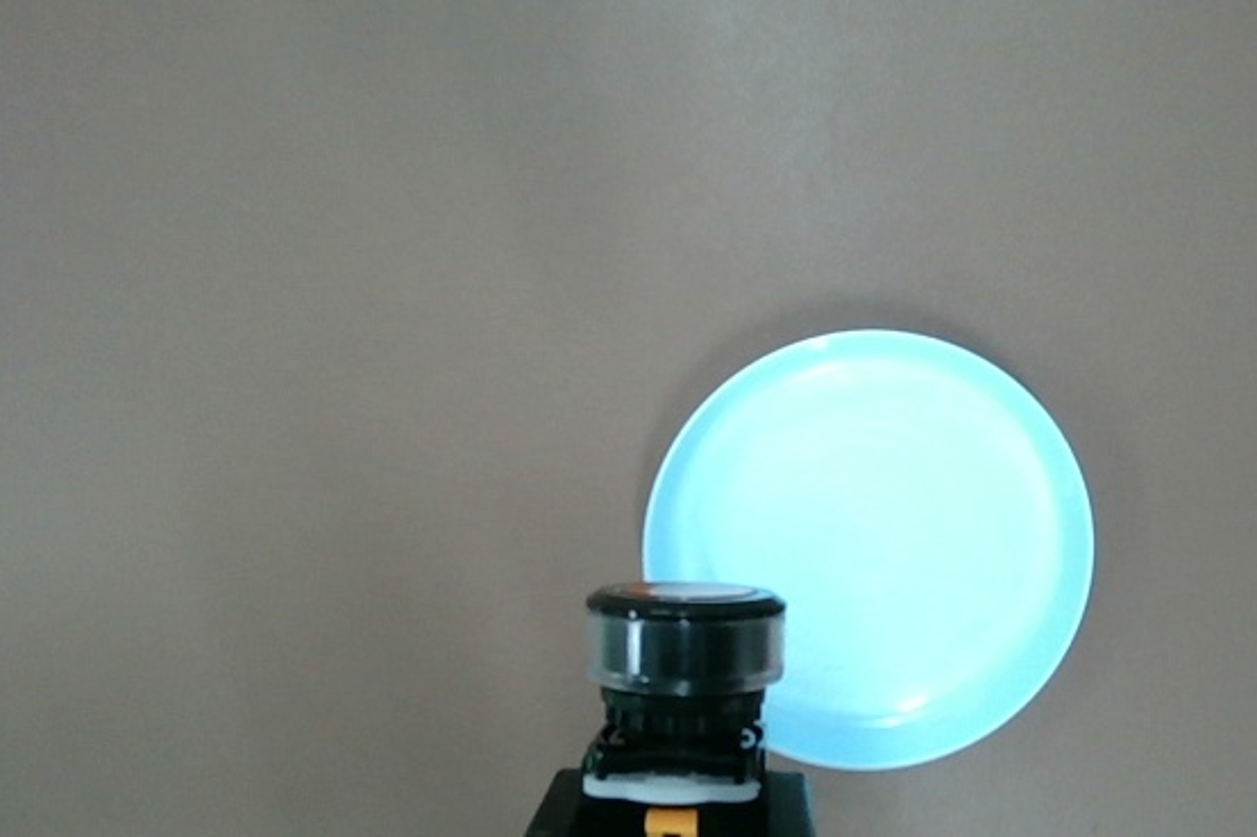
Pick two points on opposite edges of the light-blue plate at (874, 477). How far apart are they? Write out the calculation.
True size: about 18.5 cm
Edges: (752, 365), (1008, 715)
Size in the image = sqrt((1008 - 752)^2 + (715 - 365)^2) = 434 px
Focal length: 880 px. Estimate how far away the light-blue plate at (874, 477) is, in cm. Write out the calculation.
Distance from the camera = focal length * true size / size in the image = 880 * 18.5 / 434 = 37.5 cm
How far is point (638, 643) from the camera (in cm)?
14.5
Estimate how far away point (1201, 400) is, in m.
0.37
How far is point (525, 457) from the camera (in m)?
0.38
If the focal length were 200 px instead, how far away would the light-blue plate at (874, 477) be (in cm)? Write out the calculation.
Distance from the camera = focal length * true size / size in the image = 200 * 18.5 / 434 = 8.5 cm
